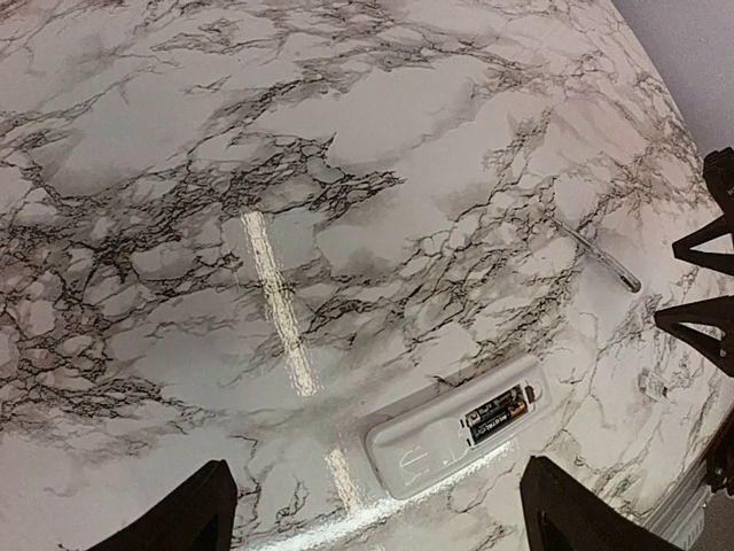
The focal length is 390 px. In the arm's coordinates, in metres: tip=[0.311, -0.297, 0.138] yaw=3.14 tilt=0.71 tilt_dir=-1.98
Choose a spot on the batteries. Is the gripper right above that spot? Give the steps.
Batteries: pixel (496, 416)
Going straight down, the gripper lands at: (309, 422)
Gap right in the picture: about 0.114 m
Gap up in the picture: about -0.002 m
Picture right, in the arm's axes = (cos(yaw), sin(yaw)) = (cos(3.14), sin(3.14)) = (-1.000, 0.002)
Picture up, in the arm's axes = (-sin(yaw), cos(yaw)) = (-0.002, -1.000)
Move = gap right * picture right + gap up * picture up = 0.114 * (-1.000, 0.002) + (-0.002) * (-0.002, -1.000) = (-0.114, 0.002) m
New position = tip + move = (0.311, -0.297) + (-0.114, 0.002) = (0.197, -0.295) m
Length of the move = sqrt((-0.114)^2 + 0.002^2) = 0.114 m
Lined up (within 0.02 m)? 0.114 >= 0.02, so no
